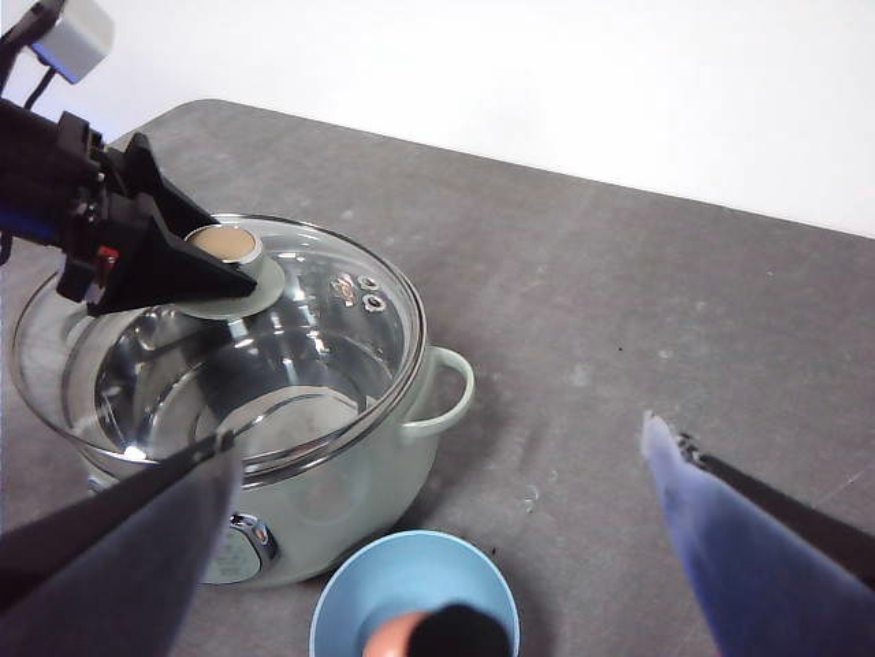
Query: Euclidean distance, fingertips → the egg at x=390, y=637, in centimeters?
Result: roughly 28.6 cm
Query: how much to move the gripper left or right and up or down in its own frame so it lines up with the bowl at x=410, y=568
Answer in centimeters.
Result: left 2.4 cm, down 22.4 cm
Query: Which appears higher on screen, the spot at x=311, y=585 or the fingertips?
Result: the fingertips
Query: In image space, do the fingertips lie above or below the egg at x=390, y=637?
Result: above
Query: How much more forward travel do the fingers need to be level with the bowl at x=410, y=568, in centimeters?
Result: roughly 20.8 cm
